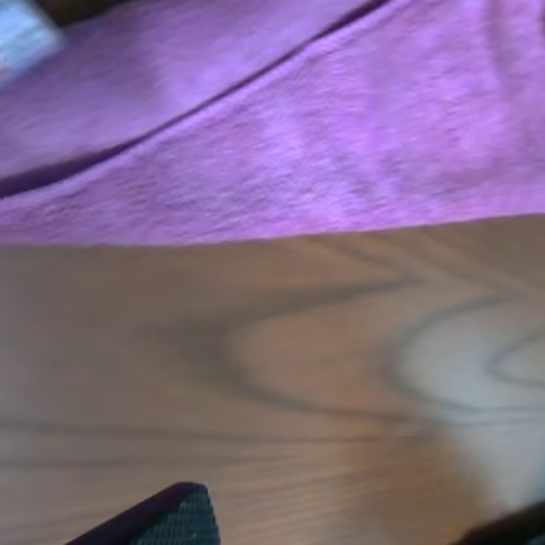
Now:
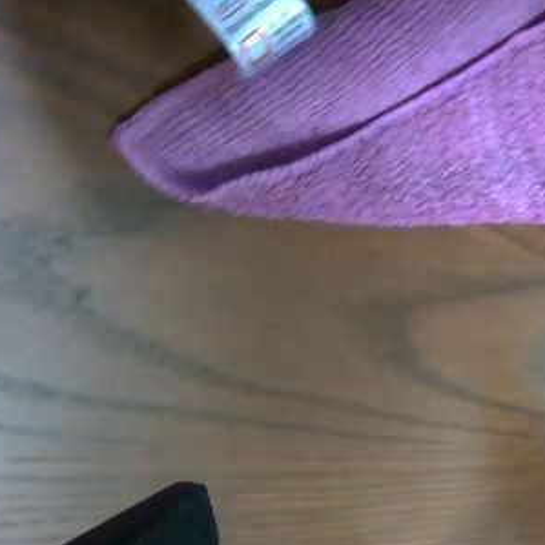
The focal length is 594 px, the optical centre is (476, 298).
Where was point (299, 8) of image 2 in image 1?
[33, 21]
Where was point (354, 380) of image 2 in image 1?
[172, 406]
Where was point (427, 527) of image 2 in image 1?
out of view
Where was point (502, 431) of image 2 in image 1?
[350, 438]
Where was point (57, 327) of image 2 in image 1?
out of view
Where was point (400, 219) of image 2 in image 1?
[202, 237]
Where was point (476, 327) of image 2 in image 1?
[307, 338]
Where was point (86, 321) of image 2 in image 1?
out of view
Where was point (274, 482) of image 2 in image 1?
[90, 524]
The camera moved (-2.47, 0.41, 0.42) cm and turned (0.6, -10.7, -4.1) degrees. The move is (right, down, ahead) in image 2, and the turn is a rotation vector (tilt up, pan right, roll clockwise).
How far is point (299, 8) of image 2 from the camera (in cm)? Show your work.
Same point in image 1: (33, 21)
Lens distortion: too large to triangulate
Depth ≈ 13.2 cm
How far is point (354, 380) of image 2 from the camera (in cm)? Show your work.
Same point in image 1: (172, 406)
Lens distortion: small
Corrected for the turn = (172, 406) rotated by (-0.6, 10.7, 4.1) degrees = (294, 388)
Shift in x = 294 − 354 = -60 px
Pixels from centre = 294 − 476 = -182 px
Depth = (focal length × move right − pixels from centre × move ahead) / shift = (594 × (-2.47) − (-182) × 0.42) / (-60) = (-1467.18 − (-76.44)) / (-60) = -1390.74 / (-60) = 23.2 cm
